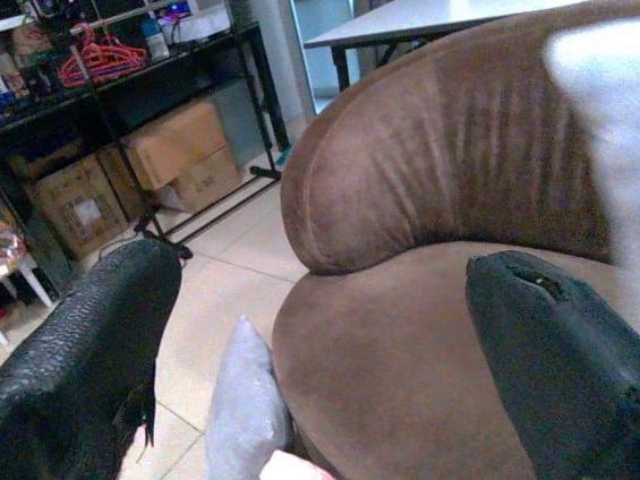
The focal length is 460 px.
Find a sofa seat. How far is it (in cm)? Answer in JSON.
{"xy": [385, 379], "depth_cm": 61.5}
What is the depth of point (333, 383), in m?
0.650
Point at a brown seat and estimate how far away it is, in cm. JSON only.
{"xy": [455, 148], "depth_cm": 79.9}
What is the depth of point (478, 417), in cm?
53.5
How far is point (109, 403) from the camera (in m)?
0.070
